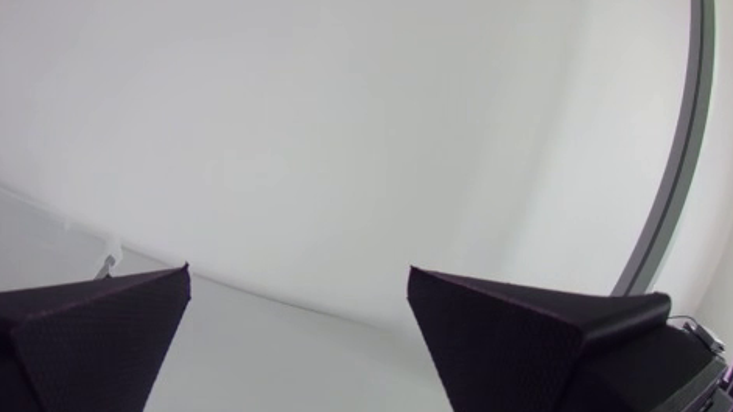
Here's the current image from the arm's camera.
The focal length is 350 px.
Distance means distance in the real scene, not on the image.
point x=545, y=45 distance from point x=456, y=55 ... 20.2 cm
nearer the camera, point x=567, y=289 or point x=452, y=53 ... Point x=452, y=53
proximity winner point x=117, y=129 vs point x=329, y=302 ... Point x=117, y=129
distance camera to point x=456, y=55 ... 54.6 cm
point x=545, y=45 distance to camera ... 56.6 cm
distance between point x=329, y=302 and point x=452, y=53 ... 49.9 cm
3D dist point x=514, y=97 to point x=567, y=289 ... 50.1 cm
